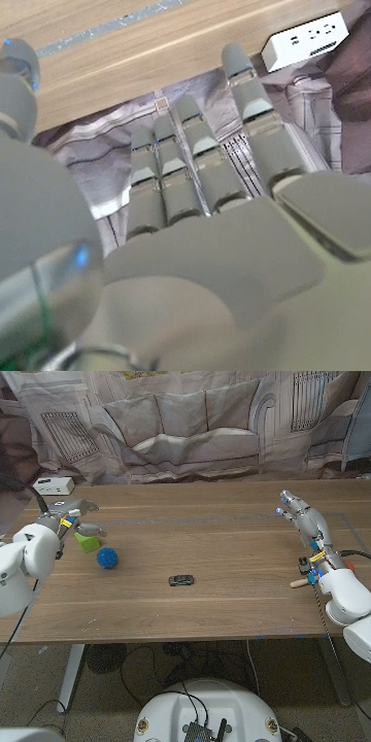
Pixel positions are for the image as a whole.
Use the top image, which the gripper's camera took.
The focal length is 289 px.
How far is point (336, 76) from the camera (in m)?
0.61
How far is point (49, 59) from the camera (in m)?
0.39
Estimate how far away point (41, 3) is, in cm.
29.2
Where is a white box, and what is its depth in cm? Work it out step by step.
Pixel: (307, 40)
Opposite edges: (297, 24), (310, 58)
Apparent size = sqrt((310 - 297)**2 + (58 - 24)**2) = 36 px
Physical size ~ 6.9 cm
Depth = focal length * physical size / apparent size = 289 * 6.9 / 36 = 55.4 cm
